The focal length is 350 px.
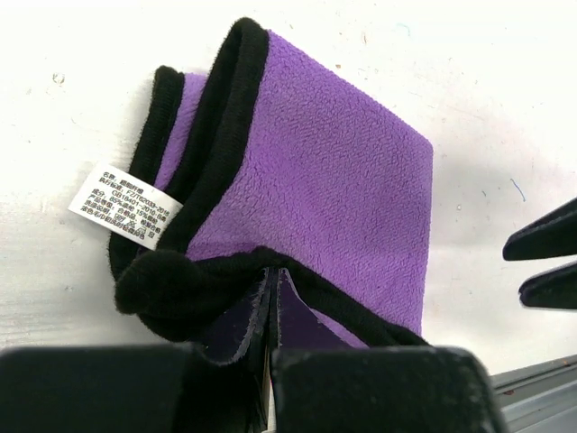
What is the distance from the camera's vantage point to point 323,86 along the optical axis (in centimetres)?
15.3

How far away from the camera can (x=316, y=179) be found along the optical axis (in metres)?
0.158

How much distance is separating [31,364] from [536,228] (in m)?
0.147

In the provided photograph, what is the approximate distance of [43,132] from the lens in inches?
5.02

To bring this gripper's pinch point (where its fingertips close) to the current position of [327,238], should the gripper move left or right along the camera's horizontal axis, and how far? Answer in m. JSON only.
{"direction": "right", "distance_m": 0.024}

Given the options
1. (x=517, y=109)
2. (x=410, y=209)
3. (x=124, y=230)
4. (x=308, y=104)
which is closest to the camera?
(x=124, y=230)

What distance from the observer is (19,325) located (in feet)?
0.393

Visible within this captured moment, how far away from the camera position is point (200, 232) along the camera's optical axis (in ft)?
0.441

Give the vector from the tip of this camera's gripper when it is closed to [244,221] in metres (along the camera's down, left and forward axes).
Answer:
(-0.024, 0.012, -0.008)

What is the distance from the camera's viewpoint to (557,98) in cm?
30.6

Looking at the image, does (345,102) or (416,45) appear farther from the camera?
(416,45)

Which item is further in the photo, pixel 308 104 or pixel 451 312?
pixel 451 312

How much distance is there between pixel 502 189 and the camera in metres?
0.258

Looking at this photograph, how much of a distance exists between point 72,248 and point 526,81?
1.110ft

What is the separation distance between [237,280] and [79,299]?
0.191 feet

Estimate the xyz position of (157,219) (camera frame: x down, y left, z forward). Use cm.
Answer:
(0.0, 5.1, 13.1)

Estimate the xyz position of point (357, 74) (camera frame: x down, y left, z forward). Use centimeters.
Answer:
(-8.3, -3.6, 20.0)

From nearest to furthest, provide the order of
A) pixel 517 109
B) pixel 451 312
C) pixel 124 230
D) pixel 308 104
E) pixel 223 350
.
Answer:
pixel 223 350 < pixel 124 230 < pixel 308 104 < pixel 451 312 < pixel 517 109

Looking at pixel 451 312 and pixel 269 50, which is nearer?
pixel 269 50

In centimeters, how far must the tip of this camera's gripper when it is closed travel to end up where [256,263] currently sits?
1.3

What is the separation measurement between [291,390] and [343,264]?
5.46 inches

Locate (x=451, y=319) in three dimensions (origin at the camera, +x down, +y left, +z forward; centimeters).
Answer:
(6.4, -10.0, 22.2)

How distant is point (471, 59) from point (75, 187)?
26.4cm

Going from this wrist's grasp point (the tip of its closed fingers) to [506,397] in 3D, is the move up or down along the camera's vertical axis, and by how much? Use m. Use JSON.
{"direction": "down", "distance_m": 0.100}

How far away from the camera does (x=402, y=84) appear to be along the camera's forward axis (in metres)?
0.217

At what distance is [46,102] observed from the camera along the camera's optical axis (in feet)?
0.421

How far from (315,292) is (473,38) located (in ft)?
0.754
